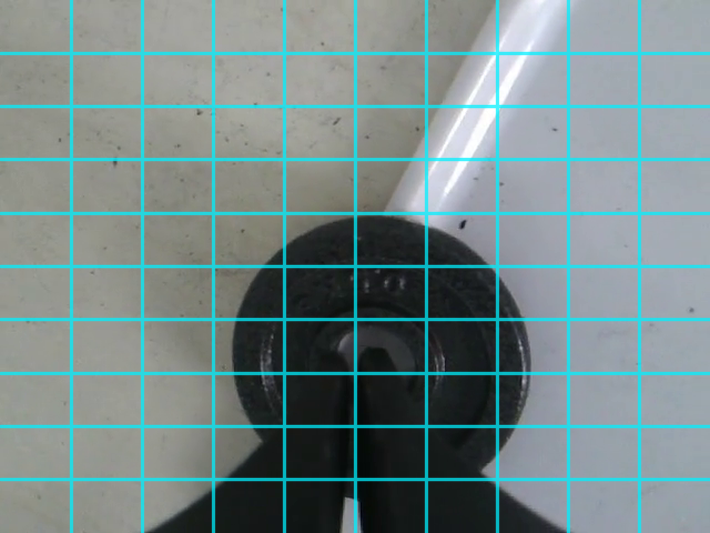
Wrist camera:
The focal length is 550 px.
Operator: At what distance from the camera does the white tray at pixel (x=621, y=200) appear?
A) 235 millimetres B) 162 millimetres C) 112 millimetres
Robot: B)
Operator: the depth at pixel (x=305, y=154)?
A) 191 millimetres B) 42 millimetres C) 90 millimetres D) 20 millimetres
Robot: A)
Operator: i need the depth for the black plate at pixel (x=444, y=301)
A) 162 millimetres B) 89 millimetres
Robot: A)
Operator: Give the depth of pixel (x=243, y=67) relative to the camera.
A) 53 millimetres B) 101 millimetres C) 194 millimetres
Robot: C)
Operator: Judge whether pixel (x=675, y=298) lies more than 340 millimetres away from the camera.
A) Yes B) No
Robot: B)
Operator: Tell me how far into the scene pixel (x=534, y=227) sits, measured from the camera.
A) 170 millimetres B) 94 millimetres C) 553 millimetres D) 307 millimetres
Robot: A)
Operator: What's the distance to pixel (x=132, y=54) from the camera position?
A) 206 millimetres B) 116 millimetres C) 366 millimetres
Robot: A)
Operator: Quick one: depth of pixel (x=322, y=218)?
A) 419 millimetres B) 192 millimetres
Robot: B)
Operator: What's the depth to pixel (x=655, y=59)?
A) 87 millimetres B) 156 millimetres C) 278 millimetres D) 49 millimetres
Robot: B)
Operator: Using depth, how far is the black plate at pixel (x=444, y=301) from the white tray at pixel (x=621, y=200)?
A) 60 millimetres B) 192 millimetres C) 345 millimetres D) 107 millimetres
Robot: A)
